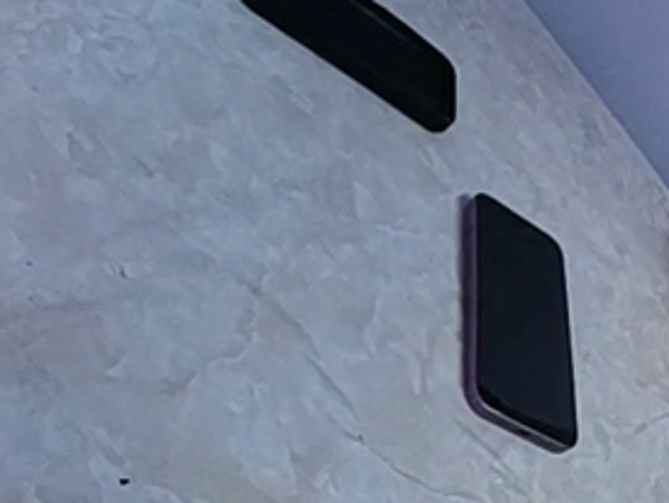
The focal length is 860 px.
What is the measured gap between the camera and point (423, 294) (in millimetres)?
418

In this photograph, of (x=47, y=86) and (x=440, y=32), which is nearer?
(x=47, y=86)

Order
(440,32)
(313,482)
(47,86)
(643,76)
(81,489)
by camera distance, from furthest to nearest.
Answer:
(643,76) > (440,32) > (47,86) > (313,482) > (81,489)

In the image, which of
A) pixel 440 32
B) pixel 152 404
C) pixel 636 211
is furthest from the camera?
pixel 636 211

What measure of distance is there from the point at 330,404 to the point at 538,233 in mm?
219

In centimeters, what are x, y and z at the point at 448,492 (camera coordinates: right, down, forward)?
(4.7, 10.1, 35.2)

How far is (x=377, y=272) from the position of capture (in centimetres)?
40.5

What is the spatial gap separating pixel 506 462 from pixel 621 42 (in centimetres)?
53.9

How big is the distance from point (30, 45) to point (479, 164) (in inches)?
11.22

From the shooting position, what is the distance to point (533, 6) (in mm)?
832

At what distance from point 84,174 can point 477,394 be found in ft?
0.658

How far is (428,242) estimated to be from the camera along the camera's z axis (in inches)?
17.49

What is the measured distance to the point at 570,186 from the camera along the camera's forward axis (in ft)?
1.935

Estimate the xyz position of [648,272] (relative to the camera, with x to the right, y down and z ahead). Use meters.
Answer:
(0.225, 0.017, 0.593)

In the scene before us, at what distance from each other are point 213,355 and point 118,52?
0.150 meters

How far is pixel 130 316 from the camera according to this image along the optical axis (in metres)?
0.305

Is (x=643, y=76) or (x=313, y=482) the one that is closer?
(x=313, y=482)

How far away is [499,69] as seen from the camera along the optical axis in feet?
2.066

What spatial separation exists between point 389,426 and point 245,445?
74mm

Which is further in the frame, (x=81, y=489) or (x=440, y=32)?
(x=440, y=32)

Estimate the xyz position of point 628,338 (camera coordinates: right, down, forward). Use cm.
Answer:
(18.5, 5.6, 52.2)

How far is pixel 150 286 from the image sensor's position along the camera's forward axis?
31.8cm

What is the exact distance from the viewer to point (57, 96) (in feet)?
1.113
